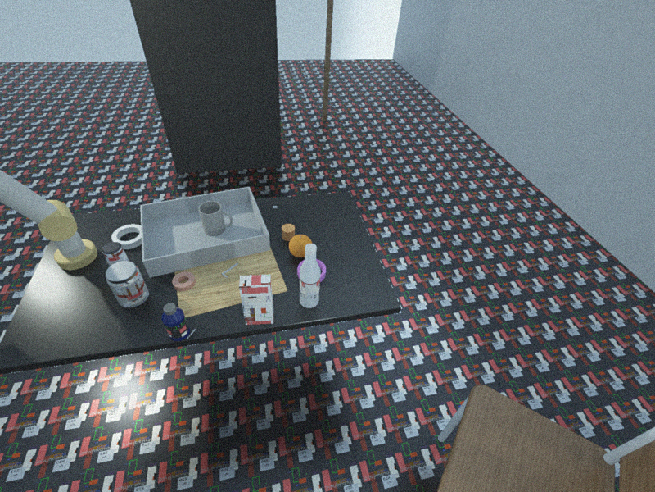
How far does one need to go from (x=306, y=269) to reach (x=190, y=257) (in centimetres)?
42.3

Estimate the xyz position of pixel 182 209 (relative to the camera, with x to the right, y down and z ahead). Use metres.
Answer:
(-0.558, -0.140, 1.370)

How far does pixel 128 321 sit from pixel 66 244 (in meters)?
0.34

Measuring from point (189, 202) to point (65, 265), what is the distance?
444mm

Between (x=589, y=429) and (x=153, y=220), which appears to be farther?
(x=589, y=429)

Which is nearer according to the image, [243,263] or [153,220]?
[243,263]

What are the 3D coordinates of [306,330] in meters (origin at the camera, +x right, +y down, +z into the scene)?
(-0.107, 0.436, 1.836)

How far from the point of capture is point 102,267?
1.17 meters

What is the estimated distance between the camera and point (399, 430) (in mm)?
1507

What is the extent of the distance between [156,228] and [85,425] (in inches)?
34.76

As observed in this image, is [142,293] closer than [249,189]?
Yes

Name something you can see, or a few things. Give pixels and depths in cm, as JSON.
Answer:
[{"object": "jar", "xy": [127, 284], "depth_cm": 99.9}, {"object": "box", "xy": [256, 298], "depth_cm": 96.7}, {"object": "bottle", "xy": [175, 322], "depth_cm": 94.2}]

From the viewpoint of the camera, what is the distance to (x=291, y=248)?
1219 millimetres

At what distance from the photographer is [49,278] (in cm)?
112.9

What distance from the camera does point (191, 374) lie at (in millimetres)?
1635

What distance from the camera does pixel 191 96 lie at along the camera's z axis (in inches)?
96.01

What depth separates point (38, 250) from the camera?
2.14 metres

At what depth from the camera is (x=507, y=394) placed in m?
1.65
